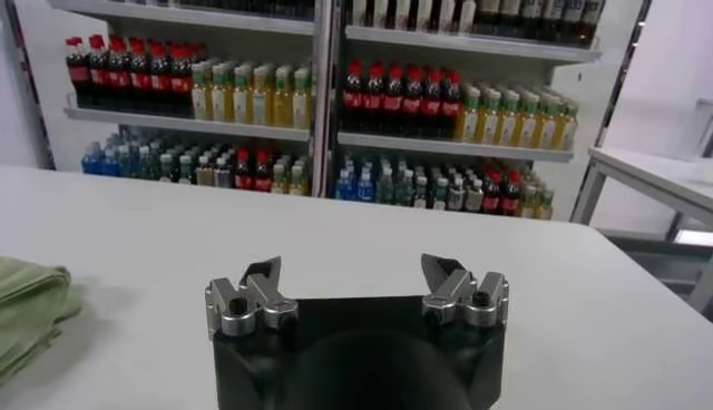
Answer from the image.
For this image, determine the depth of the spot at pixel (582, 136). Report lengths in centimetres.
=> ~132.9 cm.
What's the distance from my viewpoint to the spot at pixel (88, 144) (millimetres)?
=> ~1387 mm.
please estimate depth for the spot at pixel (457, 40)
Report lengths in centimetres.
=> ~122.8 cm.
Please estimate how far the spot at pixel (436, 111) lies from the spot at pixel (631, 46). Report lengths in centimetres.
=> ~61.9 cm.
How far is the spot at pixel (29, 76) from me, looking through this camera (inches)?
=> ~46.1 in.
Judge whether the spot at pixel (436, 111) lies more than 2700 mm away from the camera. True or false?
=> False.
